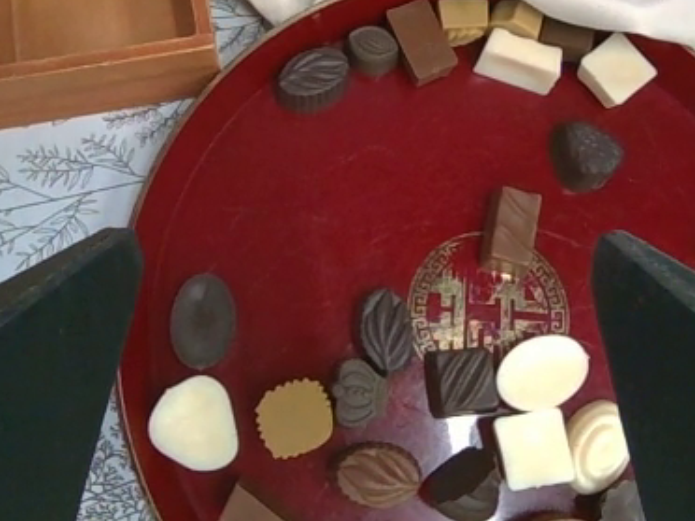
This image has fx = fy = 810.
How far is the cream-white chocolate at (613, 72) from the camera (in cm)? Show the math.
Physical size ≈ 2.8 cm
Edges: (593, 91), (637, 51)
Size in the image = √((637 − 593)² + (91 − 51)²) = 59 px
Distance = focal length × physical size / size in the image = 810 × 2.8 / 59 = 38.4 cm
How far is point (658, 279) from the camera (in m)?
0.116
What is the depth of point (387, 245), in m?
0.342
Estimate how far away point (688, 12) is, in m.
0.354
